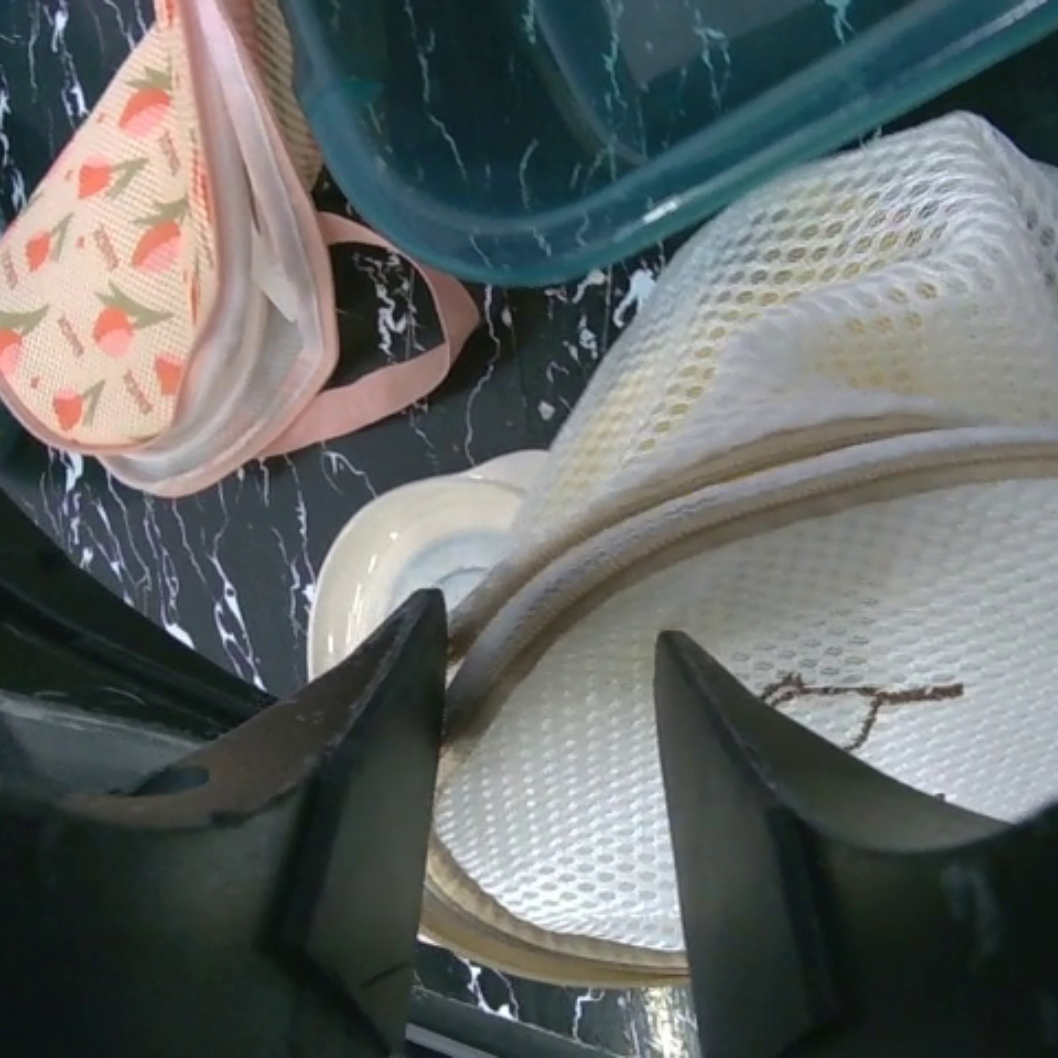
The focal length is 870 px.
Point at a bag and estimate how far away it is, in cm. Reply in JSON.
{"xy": [157, 296], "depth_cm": 36.0}
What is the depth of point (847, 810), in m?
0.072
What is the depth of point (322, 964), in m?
0.062
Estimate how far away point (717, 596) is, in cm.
13.7
